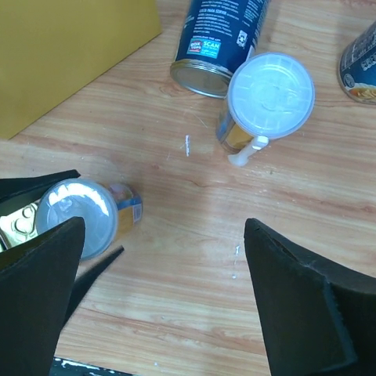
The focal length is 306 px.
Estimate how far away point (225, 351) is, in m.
0.373
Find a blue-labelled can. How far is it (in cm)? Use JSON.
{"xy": [222, 35], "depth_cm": 29.4}
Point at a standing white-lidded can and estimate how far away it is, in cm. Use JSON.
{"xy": [270, 94], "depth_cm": 23.4}
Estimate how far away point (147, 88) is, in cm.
38.2
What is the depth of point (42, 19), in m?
0.245
